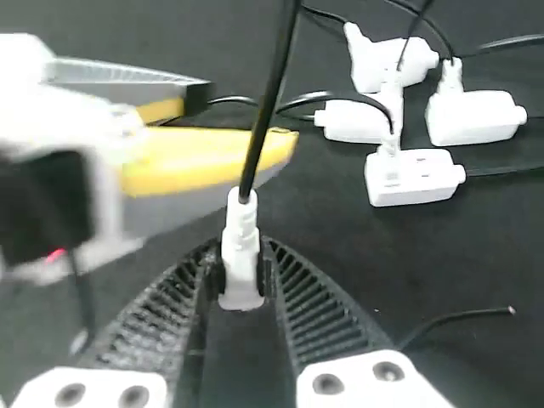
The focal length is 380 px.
Estimate depth: the surface at 204,172.
Answer:
10.6 cm.
Depth reading at the surface at 50,286?
Answer:
24.9 cm.
Need depth of the white plug at 240,246 from the camera.
Answer:
12.1 cm.
